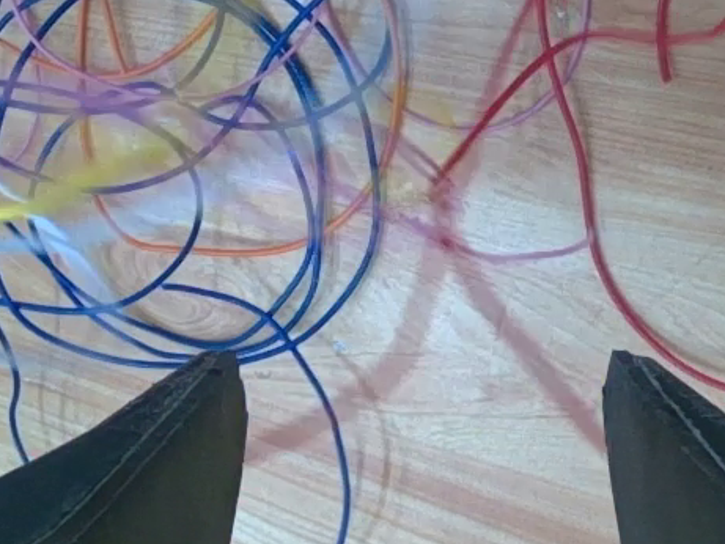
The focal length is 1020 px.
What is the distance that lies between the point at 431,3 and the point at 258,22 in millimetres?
49

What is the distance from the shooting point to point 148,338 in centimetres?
30.9

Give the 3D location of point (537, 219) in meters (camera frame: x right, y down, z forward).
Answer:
(0.043, -0.013, 0.248)

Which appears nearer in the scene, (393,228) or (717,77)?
(717,77)

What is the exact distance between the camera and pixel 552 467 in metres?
0.262

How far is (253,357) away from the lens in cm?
29.3

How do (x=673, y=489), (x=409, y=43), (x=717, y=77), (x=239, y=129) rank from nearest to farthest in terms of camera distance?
(x=673, y=489) < (x=717, y=77) < (x=409, y=43) < (x=239, y=129)

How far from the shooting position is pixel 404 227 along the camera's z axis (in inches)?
10.37

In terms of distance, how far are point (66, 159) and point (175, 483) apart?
21.2cm

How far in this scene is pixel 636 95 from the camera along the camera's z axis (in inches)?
9.07

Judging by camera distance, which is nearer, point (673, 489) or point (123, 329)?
point (673, 489)

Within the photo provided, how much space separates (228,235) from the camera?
287 millimetres

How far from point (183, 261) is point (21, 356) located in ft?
0.246

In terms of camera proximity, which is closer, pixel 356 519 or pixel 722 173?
pixel 722 173

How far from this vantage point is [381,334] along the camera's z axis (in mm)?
274

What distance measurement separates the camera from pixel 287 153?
0.273 m

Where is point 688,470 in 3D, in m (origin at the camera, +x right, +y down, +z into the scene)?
(0.032, 0.019, 0.097)

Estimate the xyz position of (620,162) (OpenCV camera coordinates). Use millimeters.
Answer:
(61, -26, 236)

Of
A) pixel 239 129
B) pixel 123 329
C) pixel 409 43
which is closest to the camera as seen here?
pixel 409 43

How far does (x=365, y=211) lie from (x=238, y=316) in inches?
2.08

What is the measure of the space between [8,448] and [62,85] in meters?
0.126

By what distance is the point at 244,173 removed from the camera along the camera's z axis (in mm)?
280
